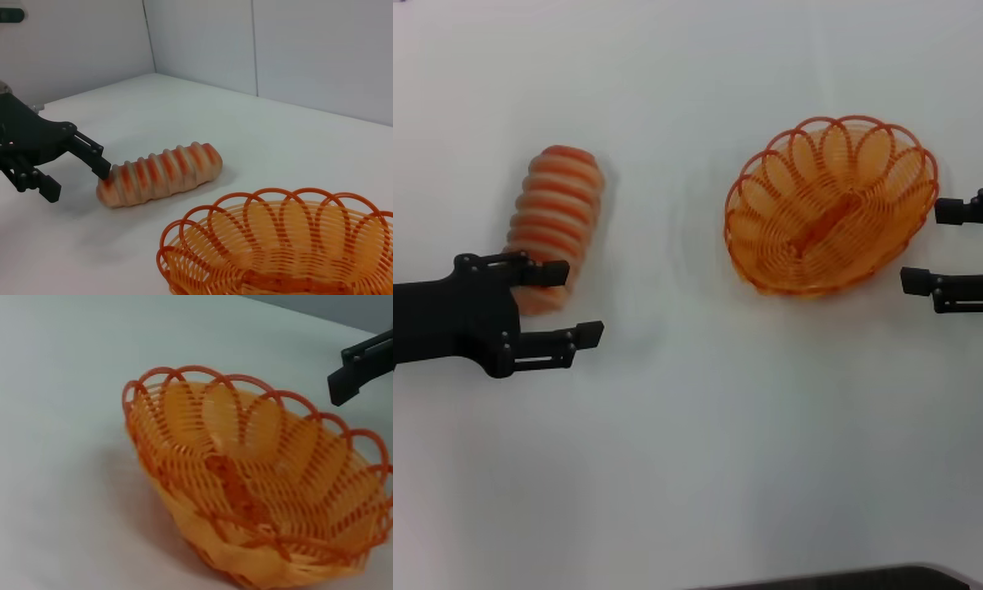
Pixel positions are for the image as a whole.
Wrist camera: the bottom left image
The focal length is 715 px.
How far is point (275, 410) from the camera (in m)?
0.41
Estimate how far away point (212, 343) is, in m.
0.63
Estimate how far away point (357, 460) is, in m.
0.38
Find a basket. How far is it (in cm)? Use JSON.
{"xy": [259, 472], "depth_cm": 40.0}
